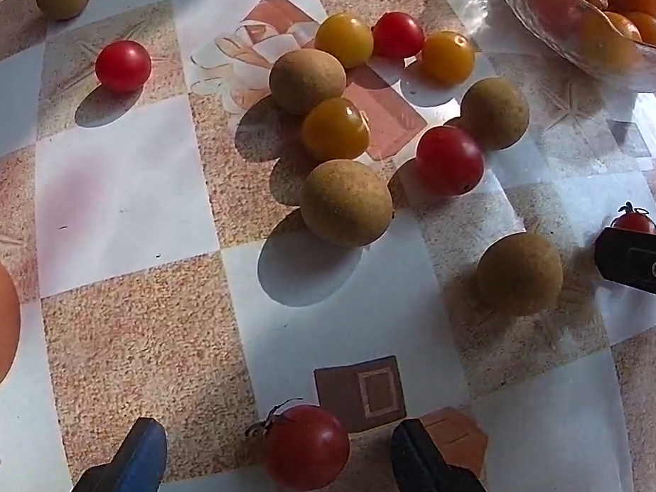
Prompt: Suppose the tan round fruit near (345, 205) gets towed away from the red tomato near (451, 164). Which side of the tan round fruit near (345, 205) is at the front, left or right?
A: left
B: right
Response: A: left

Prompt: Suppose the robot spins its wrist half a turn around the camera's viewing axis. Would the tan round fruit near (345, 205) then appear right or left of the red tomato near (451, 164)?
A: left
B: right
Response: B: right

